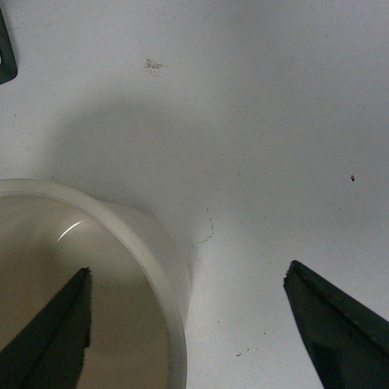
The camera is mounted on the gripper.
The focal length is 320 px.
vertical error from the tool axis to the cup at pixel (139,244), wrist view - Up: 1.6 centimeters
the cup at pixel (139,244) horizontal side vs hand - Left
